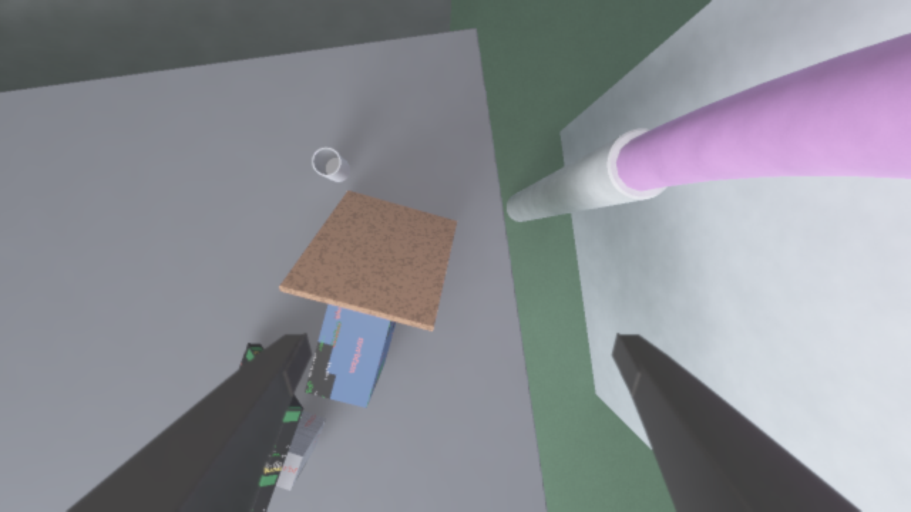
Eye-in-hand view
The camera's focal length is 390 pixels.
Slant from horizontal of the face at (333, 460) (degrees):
0
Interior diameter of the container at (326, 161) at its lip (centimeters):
2.9
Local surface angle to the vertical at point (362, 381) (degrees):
90
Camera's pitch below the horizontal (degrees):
86
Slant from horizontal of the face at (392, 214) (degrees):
54
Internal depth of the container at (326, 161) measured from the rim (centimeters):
4.5
